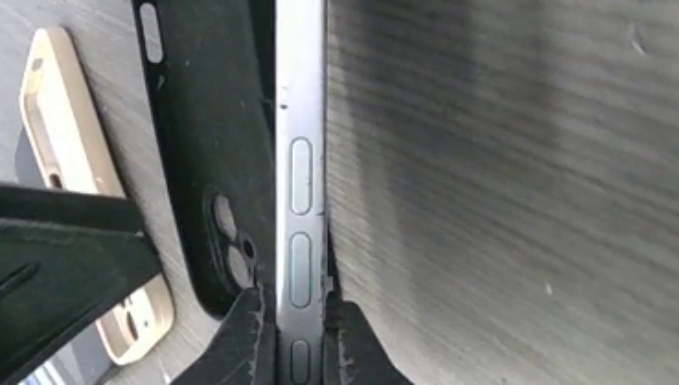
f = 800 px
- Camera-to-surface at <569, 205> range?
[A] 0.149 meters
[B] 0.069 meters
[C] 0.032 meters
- A
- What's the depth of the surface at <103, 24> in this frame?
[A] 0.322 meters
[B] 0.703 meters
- A
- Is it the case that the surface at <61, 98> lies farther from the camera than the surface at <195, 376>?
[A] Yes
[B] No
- A
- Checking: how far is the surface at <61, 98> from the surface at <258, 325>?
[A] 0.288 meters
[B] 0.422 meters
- A
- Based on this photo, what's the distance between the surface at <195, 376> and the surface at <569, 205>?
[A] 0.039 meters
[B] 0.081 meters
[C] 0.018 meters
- B
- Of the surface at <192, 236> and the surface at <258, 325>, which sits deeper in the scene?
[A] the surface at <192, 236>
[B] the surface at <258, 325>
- A
